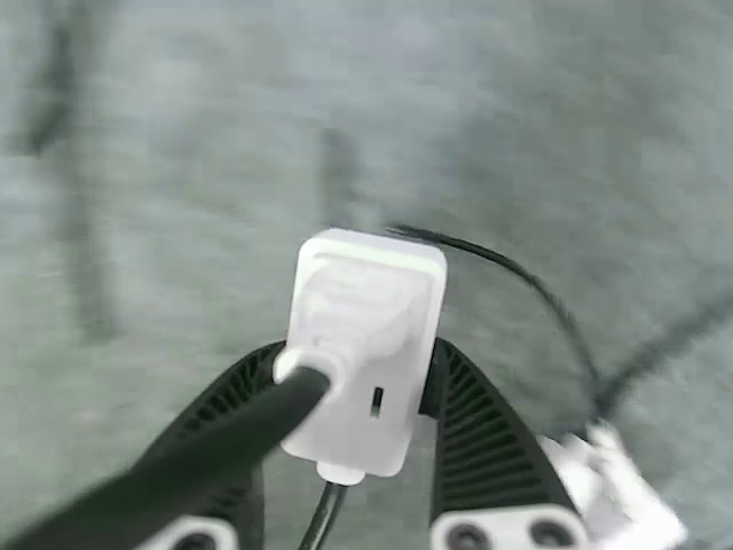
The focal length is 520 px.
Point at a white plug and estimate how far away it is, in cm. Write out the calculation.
Location: (368, 292)
Endpoints: (326, 478), (380, 236)
Size in the image = sqrt((380 - 326)^2 + (478 - 236)^2) = 248 px
Actual size: about 5.6 cm
Distance from the camera = focal length * actual size / size in the image = 520 * 5.6 / 248 = 11.7 cm
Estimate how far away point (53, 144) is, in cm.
17.7
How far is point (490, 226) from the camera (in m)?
0.20
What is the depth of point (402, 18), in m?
0.18
